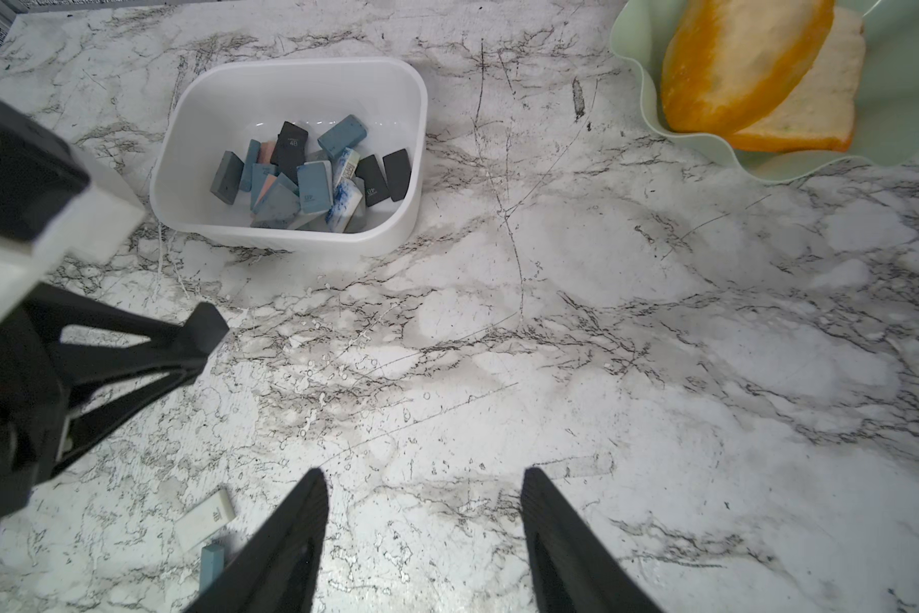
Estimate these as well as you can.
Input: Using only one horizontal arrow key, which one, right or left, walks a crosshair from the white eraser at (212, 514) onto the black eraser at (376, 188)?
Output: right
Input: Which direction, left or right in the image, do you nudge the white eraser at (212, 514) to move it farther from the black eraser at (376, 188)?
Output: left
Input: Which direction, left or right, do you sweep the blue eraser at (348, 133) to get it farther from the gripper, as the camera sees it?
Output: left
